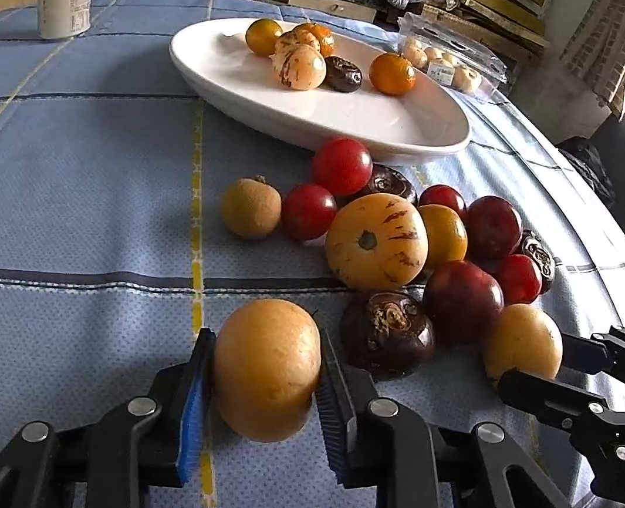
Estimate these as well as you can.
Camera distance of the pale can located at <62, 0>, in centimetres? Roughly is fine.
Roughly 24 centimetres.
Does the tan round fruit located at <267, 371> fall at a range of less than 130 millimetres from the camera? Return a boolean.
True
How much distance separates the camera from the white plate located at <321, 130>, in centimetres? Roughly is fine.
Roughly 18 centimetres.
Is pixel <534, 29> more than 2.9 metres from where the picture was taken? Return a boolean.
False
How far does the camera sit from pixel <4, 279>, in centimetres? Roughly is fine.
Roughly 11 centimetres.
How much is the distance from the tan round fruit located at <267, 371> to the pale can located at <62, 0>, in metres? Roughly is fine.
Roughly 0.41 metres.
